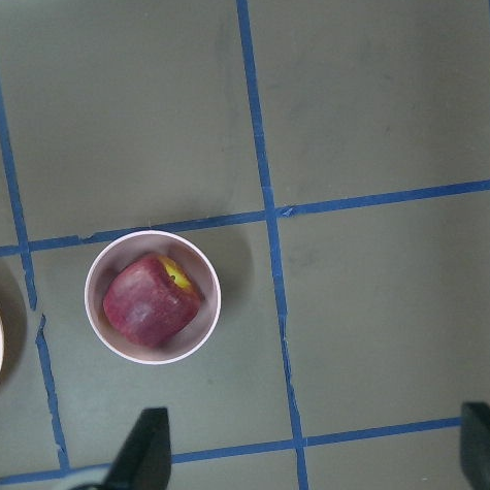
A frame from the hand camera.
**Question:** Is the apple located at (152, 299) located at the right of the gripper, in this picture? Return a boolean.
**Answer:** False

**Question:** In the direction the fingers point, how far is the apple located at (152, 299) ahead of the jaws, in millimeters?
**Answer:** 248

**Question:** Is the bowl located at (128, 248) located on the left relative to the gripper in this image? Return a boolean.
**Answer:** True

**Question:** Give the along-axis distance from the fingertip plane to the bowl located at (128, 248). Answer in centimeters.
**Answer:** 28.2

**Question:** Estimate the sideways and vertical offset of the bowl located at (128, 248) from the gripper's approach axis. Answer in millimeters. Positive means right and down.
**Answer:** (-150, -25)

